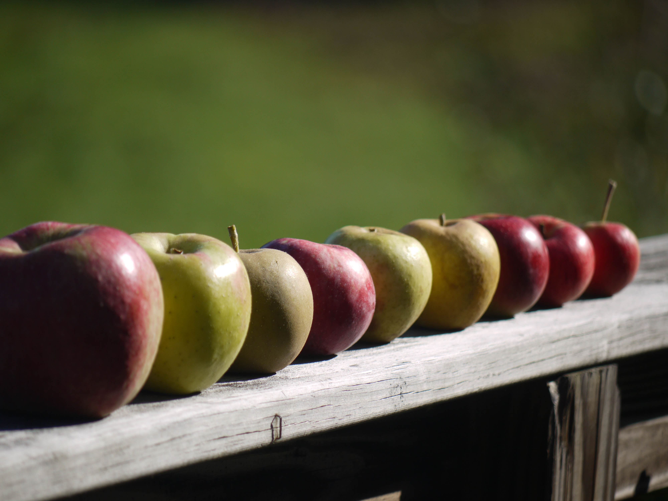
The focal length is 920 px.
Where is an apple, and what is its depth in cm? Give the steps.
Position in the image: (197, 309)
Endpoints: (196, 391), (197, 234)
Apparent size = √((197 − 196)² + (391 − 234)²) = 157 px
True size ≈ 6.8 cm
Depth = focal length × true size / apparent size = 920 × 6.8 / 157 = 39.8 cm
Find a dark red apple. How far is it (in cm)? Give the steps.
Position in the image: (333, 293)
Endpoints: (315, 242), (351, 345)
Apparent size = √((351 − 315)² + (345 − 242)²) = 109 px
True size ≈ 5.6 cm
Depth = focal length × true size / apparent size = 920 × 5.6 / 109 = 47.3 cm
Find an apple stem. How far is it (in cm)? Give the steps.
Position in the image: (608, 199)
Endpoints: (602, 222), (612, 180)
Apparent size = √((612 − 602)² + (222 − 180)²) = 43 px
True size ≈ 3.2 cm
Depth = focal length × true size / apparent size = 920 × 3.2 / 43 = 68.5 cm
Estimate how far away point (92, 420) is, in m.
0.366
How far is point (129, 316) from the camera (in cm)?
36.4
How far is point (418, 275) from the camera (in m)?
0.512
